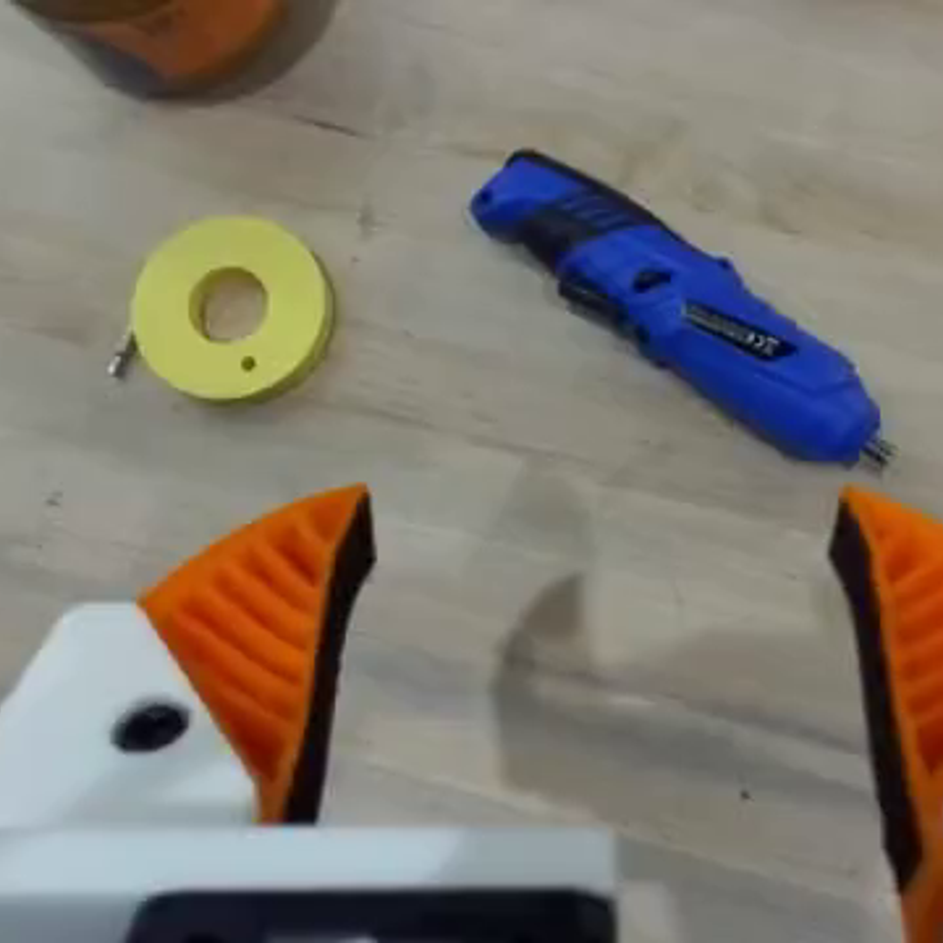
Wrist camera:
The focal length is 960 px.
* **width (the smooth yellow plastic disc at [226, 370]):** 9 cm
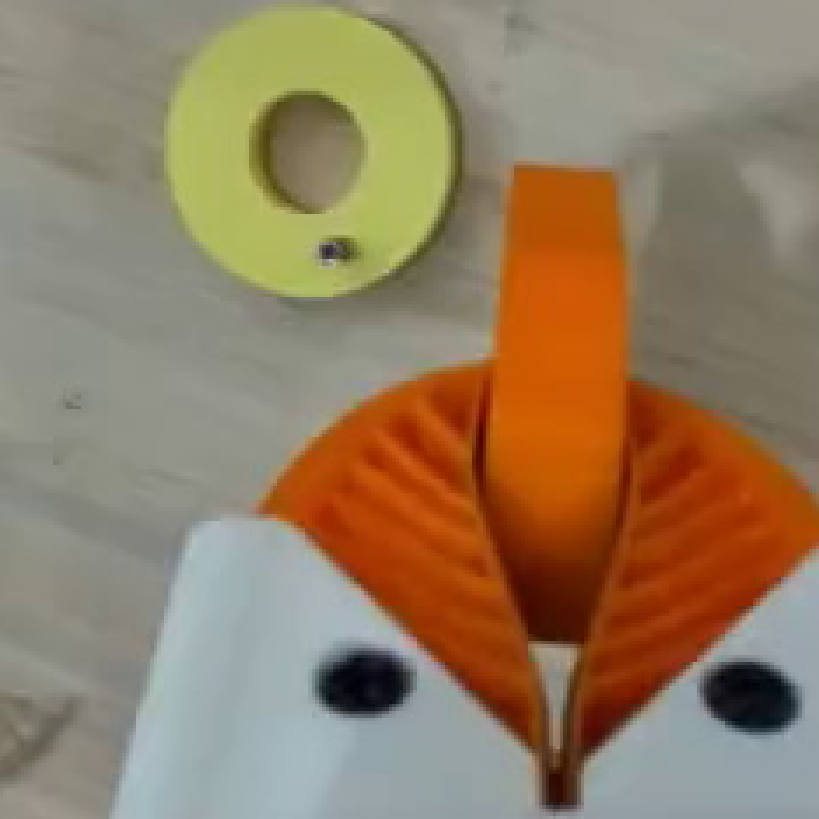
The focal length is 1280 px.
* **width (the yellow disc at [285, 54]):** 9 cm
